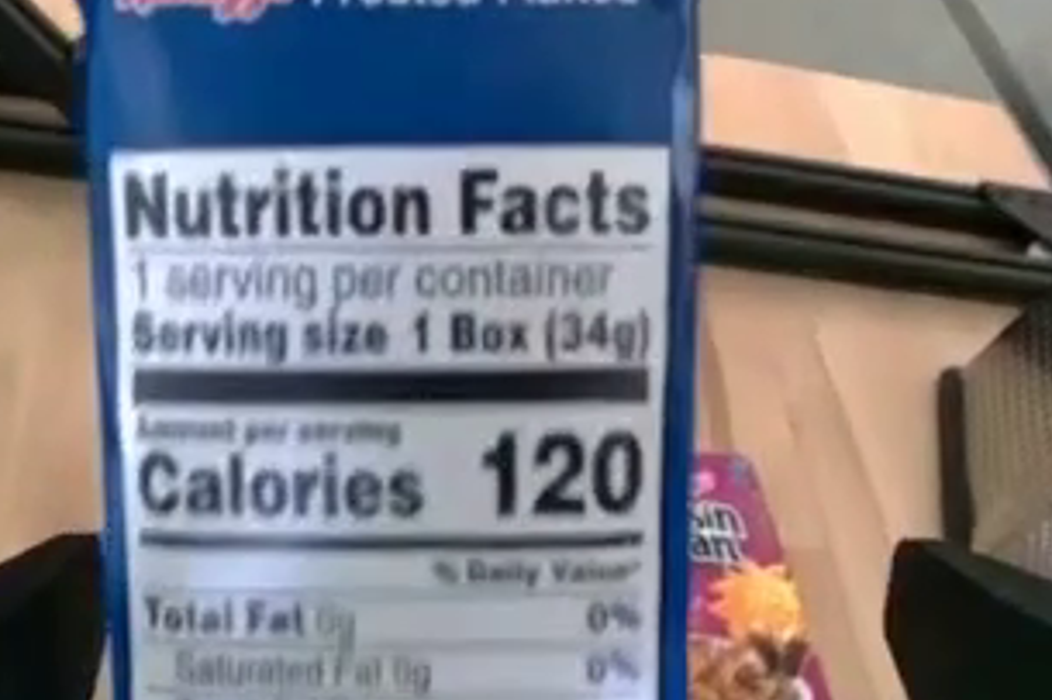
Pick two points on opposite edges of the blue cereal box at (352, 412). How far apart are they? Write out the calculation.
Real size ≈ 3.8 cm
Opposite edges: (101, 412), (691, 412)
Size in pixels = 691 - 101 = 590 px
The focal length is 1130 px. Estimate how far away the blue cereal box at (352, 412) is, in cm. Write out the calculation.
Distance = focal length · real size / size in pixels = 1130 · 3.8 / 590 = 7.3 cm
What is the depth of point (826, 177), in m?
0.61
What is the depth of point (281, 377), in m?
0.07
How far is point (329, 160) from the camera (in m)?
0.07
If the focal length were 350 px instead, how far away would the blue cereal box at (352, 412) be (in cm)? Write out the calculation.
Distance = focal length · real size / size in pixels = 350 · 3.8 / 590 = 2.3 cm
